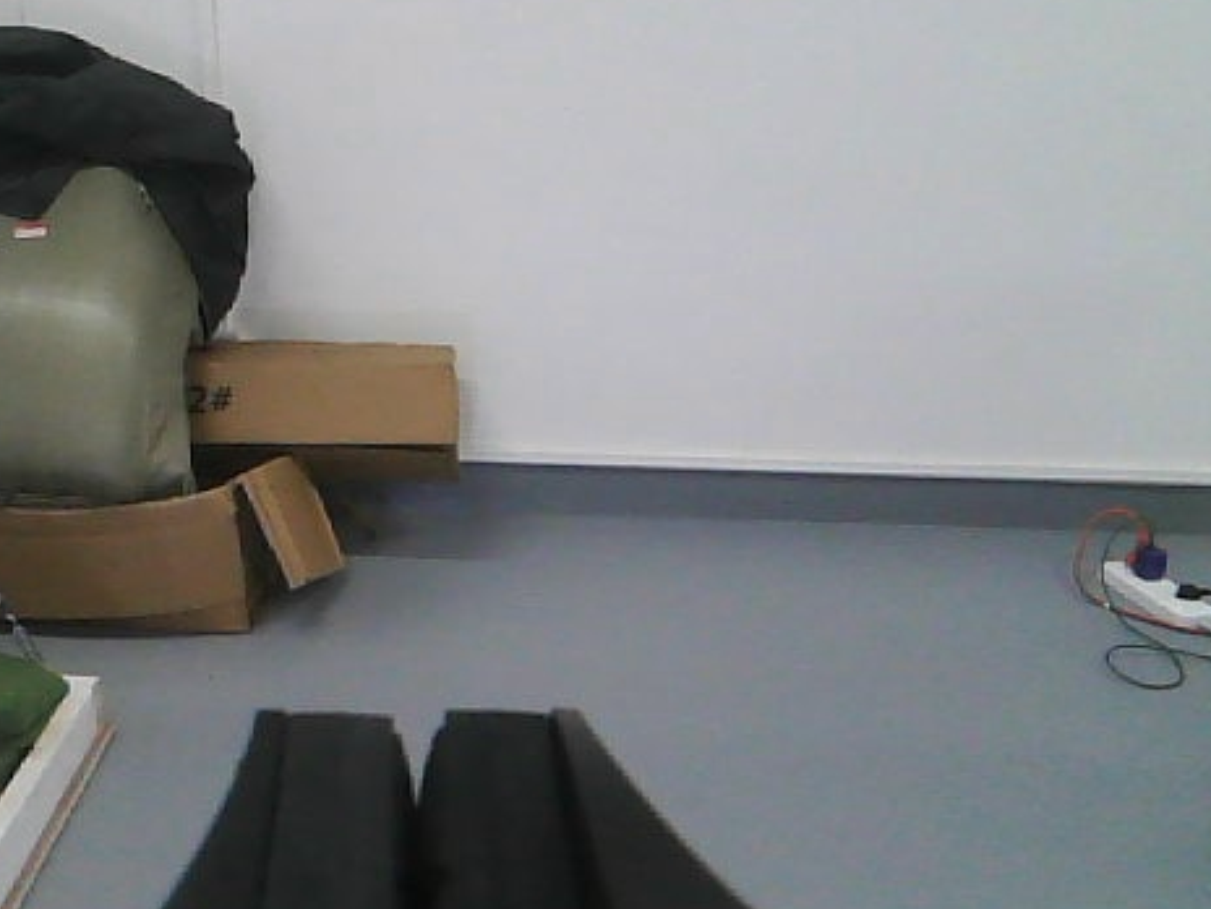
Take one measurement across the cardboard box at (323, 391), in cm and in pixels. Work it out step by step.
True span ~ 24.5 cm
Endpoints: (323, 343), (323, 479)
Span in the image = 479 - 343 = 136 px
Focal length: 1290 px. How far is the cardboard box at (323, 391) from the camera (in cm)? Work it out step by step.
Distance = focal length * true span / span in the image = 1290 * 24.5 / 136 = 232.4 cm
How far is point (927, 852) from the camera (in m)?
1.534
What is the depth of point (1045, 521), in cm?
241.5
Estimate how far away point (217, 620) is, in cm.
202.8
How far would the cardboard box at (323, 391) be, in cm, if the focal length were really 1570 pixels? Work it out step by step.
Distance = focal length * true span / span in the image = 1570 * 24.5 / 136 = 282.8 cm
